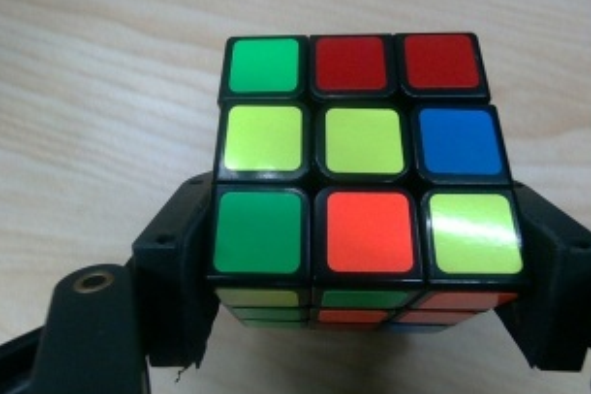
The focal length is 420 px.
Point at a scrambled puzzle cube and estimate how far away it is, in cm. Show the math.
Location: (363, 164)
Endpoints: (216, 182), (510, 182)
Apparent size = 510 - 216 = 294 px
True size ≈ 5.2 cm
Depth = focal length × true size / apparent size = 420 × 5.2 / 294 = 7.4 cm
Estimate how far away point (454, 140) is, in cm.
7.7
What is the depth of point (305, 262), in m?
0.069
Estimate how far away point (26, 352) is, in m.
0.064
